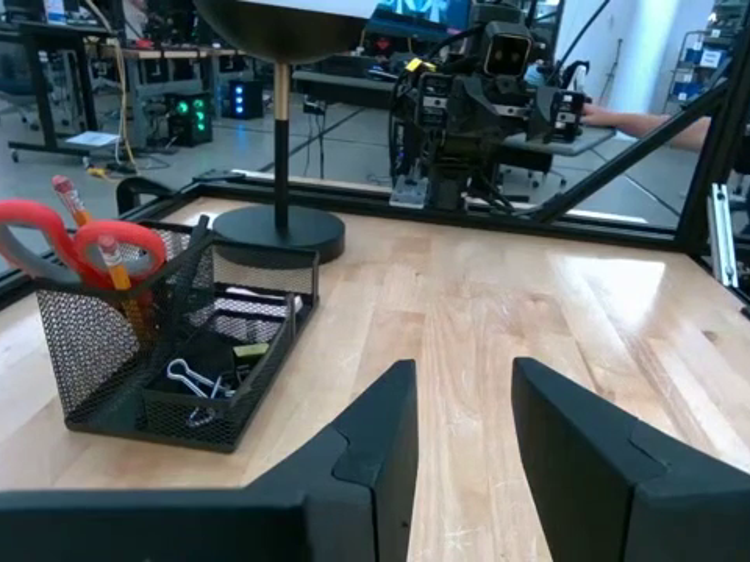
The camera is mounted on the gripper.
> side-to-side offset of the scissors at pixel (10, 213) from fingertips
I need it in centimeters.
For the scissors at pixel (10, 213): 18.3 cm to the left.
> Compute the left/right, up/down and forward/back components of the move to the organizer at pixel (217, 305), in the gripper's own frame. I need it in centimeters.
In the tool frame, the offset from the fingertips to the organizer at pixel (217, 305) is 15.7 cm to the left, 8.5 cm down and 24.9 cm forward.
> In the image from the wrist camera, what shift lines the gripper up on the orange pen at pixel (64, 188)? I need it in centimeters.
Jog 17.4 cm to the left and 1.9 cm up.
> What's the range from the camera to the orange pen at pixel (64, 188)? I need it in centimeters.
The camera is 23.4 cm from the orange pen at pixel (64, 188).
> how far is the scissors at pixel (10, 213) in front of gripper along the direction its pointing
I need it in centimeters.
11.4 cm.
